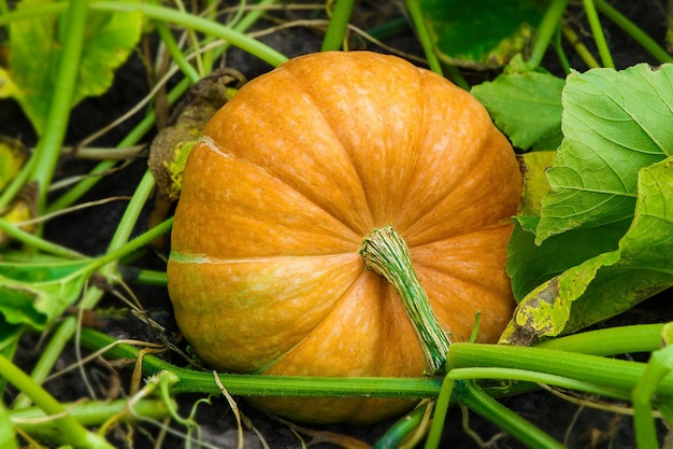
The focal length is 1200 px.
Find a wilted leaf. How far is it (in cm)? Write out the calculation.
Location: (189, 128)
Endpoints: (157, 185), (226, 69)
Size in pixels = √((226 − 157)² + (185 − 69)²) = 135 px
Real size ≈ 10.5 cm
Distance = focal length × real size ÷ size in pixels = 1200 × 10.5 ÷ 135 = 93.3 cm
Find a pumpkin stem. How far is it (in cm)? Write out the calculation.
Location: (409, 290)
Endpoints: (375, 229), (444, 367)
Size in pixels = √((444 − 375)² + (367 − 229)²) = 154 px
Real size ≈ 9.9 cm
Distance = focal length × real size ÷ size in pixels = 1200 × 9.9 ÷ 154 = 77.1 cm
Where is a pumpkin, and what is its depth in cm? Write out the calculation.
Location: (319, 223)
Endpoints: (206, 362), (468, 94)
Size in pixels = √((468 − 206)² + (362 − 94)²) = 375 px
Real size ≈ 24.9 cm
Distance = focal length × real size ÷ size in pixels = 1200 × 24.9 ÷ 375 = 79.7 cm
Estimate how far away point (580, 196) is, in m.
0.77
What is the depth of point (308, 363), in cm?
79.1
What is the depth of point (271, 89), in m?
0.81
